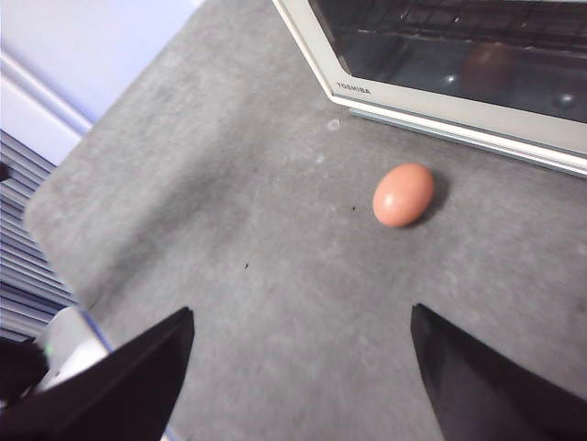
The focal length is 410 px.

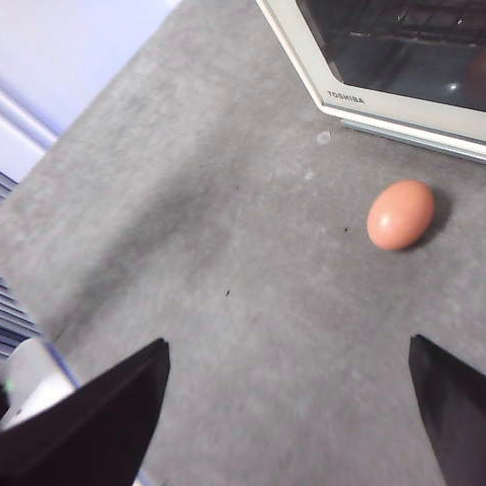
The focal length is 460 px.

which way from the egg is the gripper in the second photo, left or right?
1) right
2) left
2
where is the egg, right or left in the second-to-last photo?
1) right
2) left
1
